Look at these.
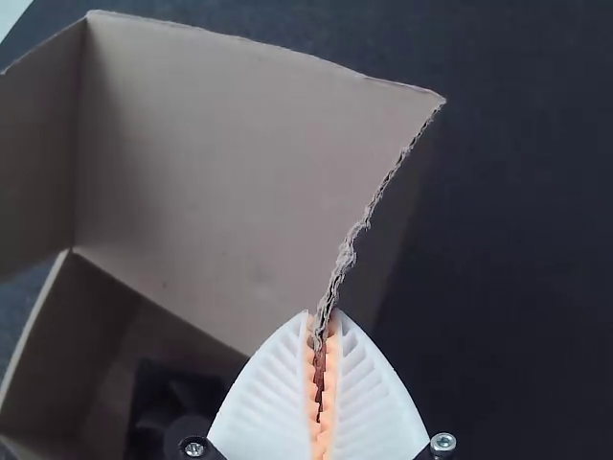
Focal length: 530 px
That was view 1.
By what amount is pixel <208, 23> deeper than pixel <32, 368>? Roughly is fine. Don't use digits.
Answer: Sixteen centimetres
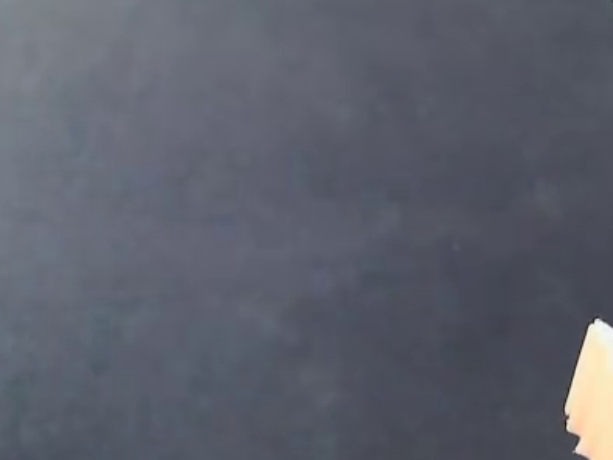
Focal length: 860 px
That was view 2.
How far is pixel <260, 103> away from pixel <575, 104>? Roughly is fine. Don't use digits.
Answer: Twenty-two centimetres
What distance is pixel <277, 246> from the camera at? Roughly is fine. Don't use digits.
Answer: Forty-seven centimetres
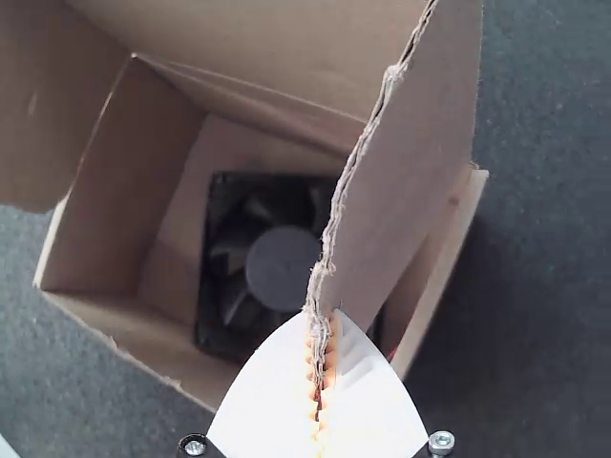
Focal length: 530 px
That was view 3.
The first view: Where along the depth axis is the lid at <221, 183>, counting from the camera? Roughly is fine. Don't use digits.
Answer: Twenty centimetres
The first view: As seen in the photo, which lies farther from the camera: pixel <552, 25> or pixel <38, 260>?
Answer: Pixel <552, 25>
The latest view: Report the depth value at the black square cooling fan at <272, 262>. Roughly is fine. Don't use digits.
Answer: Twenty-five centimetres
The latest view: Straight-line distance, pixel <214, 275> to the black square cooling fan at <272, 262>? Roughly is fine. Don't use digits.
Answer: Three centimetres
